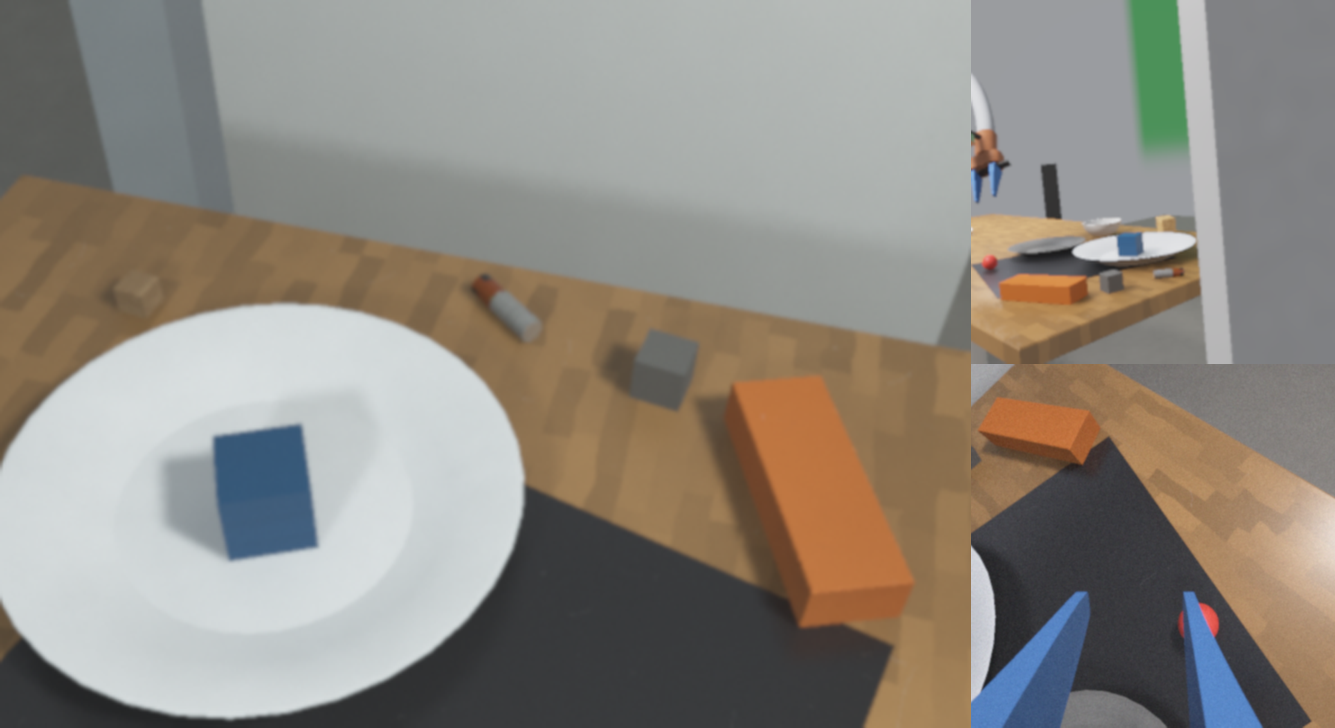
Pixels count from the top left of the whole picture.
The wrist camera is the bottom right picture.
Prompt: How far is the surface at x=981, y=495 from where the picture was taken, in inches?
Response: 14.6 inches

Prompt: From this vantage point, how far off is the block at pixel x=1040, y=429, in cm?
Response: 33.8 centimetres

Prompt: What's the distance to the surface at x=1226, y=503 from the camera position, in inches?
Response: 11.0 inches

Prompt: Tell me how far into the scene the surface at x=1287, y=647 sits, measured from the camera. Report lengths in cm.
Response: 22.8 centimetres

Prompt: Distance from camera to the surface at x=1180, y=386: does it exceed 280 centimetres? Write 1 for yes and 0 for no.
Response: 0

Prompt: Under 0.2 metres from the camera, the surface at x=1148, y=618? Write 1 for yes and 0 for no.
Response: 0

